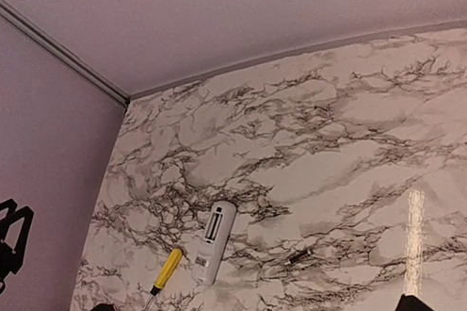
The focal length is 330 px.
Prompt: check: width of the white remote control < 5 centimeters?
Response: yes

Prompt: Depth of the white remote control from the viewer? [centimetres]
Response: 50.6 centimeters

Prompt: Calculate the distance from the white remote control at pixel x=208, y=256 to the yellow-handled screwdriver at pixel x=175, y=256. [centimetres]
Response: 8.1 centimeters

